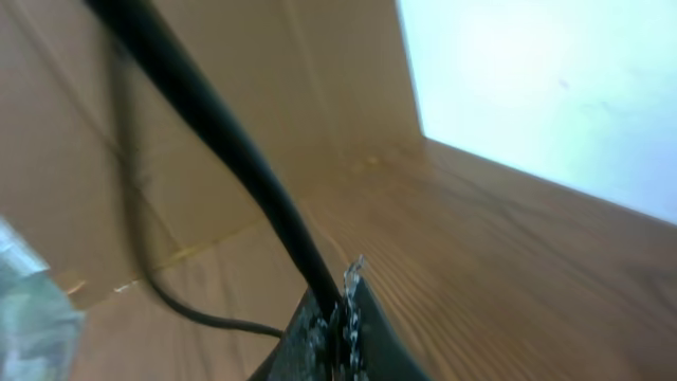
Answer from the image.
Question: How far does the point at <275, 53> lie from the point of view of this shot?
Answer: 63.7 cm

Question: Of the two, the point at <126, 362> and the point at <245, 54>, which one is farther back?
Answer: the point at <245, 54>

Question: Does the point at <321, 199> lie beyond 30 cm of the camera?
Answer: yes

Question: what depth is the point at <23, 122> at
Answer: 52.9 cm

